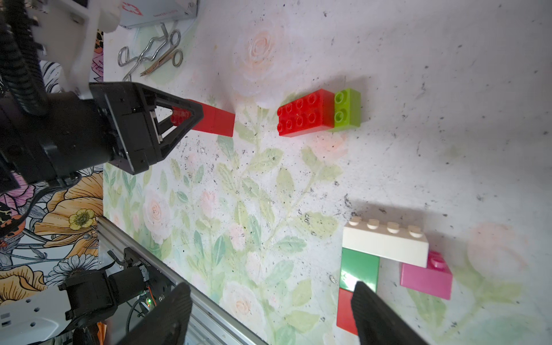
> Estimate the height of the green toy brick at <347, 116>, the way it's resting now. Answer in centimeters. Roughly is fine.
About 3 centimetres
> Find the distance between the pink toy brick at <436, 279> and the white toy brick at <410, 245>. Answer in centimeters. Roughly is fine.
About 3 centimetres
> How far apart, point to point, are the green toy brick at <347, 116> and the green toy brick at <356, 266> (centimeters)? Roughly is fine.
About 13 centimetres
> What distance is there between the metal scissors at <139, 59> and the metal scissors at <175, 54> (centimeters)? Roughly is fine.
About 13 centimetres
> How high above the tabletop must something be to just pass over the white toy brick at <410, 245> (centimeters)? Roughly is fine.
About 3 centimetres
